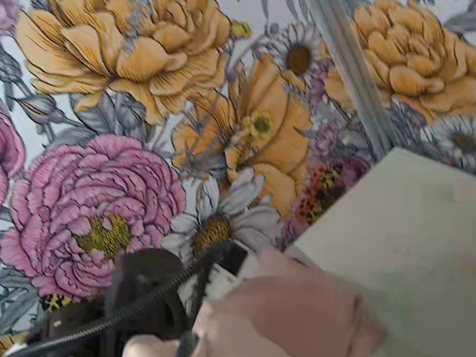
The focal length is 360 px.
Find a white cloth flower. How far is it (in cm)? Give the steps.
Pixel: (223, 217)
Endpoints: (171, 224), (273, 207)
Size in pixels = √((273 − 171)² + (224 − 207)²) = 103 px
True size ≈ 23.7 cm
Distance from the camera = focal length × true size / size in pixels = 360 × 23.7 / 103 = 82.8 cm
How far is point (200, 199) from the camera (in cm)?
75.0
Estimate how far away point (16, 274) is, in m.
0.660
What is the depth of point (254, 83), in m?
0.711
